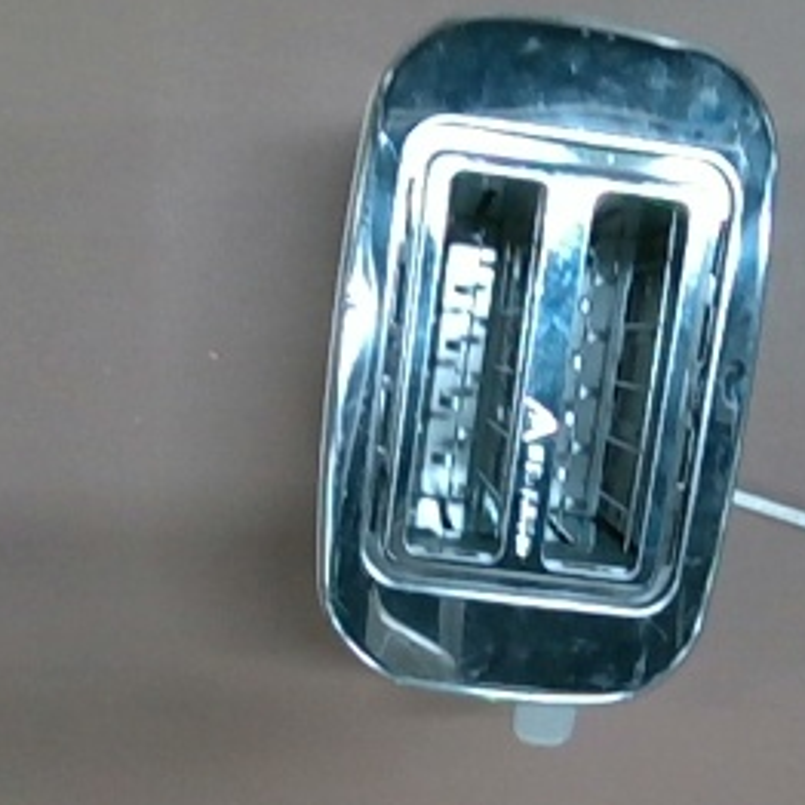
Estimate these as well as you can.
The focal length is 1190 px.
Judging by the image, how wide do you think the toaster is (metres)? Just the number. 0.155
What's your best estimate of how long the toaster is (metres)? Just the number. 0.244
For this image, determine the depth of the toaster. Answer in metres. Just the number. 0.436
